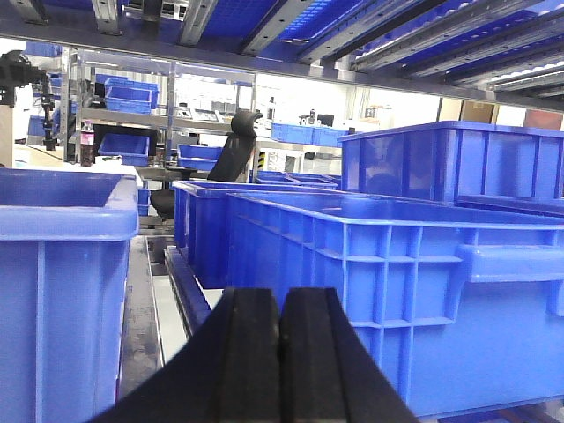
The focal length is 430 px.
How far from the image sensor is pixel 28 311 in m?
0.224

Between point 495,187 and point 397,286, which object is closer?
point 397,286

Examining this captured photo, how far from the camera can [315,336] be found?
9.0 cm

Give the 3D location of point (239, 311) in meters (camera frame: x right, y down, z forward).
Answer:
(-0.008, 0.026, 0.098)

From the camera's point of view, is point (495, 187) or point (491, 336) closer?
point (491, 336)

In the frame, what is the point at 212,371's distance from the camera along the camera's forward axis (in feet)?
0.256

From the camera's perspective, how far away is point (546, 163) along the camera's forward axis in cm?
92.7

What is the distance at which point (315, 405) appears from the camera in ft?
0.228

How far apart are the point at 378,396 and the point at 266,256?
43.5 cm

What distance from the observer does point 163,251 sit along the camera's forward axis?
1049 mm

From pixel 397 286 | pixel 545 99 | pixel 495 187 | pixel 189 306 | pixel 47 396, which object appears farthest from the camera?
pixel 545 99

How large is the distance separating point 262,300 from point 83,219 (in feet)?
0.498

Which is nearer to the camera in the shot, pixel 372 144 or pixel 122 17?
pixel 122 17

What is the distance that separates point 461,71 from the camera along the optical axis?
1.304 m

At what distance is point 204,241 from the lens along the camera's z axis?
73.6 cm

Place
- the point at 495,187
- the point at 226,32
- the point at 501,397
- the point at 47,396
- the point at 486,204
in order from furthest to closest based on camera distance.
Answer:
the point at 226,32 → the point at 495,187 → the point at 486,204 → the point at 501,397 → the point at 47,396

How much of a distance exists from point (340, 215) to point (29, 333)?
0.586m

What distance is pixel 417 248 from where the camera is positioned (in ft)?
1.097

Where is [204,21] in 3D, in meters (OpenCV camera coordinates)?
(-0.140, -0.350, 0.873)

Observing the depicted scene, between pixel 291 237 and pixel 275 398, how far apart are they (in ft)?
1.150

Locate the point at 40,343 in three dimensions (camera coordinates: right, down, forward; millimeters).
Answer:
(-121, 76, 225)

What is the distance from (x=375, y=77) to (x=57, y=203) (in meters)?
0.946

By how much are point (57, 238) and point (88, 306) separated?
1.63 inches
